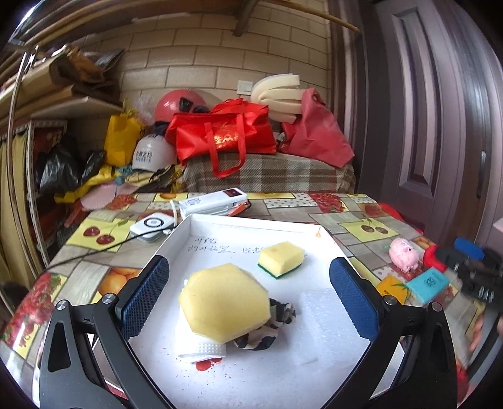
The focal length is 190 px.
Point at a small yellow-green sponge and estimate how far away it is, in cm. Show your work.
Position in the image: (281, 258)
Opposite edges: (274, 244), (288, 273)
Size in pixels = √((288 − 274)² + (273 − 244)²) = 32 px
True size ≈ 4.6 cm
Distance = focal length × true size / size in pixels = 190 × 4.6 / 32 = 27.3 cm
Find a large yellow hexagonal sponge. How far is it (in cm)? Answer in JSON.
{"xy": [225, 302], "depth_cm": 12.3}
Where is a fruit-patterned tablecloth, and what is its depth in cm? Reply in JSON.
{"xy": [362, 214], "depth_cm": 52.6}
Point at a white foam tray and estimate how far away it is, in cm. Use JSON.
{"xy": [220, 230], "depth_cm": 34.2}
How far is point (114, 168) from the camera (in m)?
0.695
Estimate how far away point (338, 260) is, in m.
0.100
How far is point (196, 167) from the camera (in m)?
0.682
